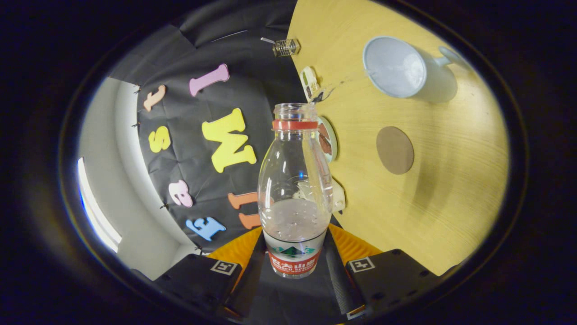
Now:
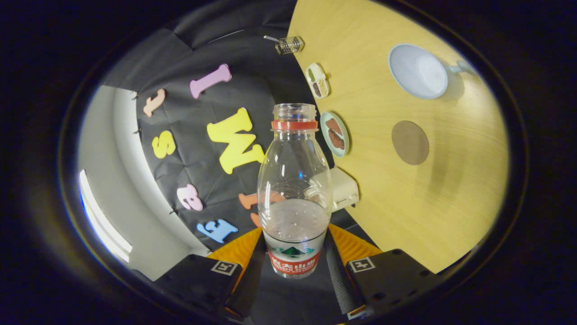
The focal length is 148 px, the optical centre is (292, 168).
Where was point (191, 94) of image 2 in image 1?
[190, 91]
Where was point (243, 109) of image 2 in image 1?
[238, 109]
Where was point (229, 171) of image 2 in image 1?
[220, 170]
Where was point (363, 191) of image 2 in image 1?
[349, 198]
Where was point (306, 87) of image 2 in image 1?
[301, 90]
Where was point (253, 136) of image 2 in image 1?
[245, 137]
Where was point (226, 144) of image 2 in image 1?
[219, 143]
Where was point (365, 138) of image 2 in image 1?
[352, 144]
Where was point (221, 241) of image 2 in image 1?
[208, 238]
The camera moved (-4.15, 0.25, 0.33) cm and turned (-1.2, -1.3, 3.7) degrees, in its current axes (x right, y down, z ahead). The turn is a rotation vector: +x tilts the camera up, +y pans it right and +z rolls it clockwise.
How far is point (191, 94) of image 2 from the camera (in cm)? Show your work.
Match in image 1: (190, 91)
Lens distortion: too large to triangulate
Estimated depth ~ 64.4 cm
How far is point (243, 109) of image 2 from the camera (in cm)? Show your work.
Match in image 1: (238, 109)
Lens distortion: too large to triangulate
Estimated depth ~ 70.1 cm
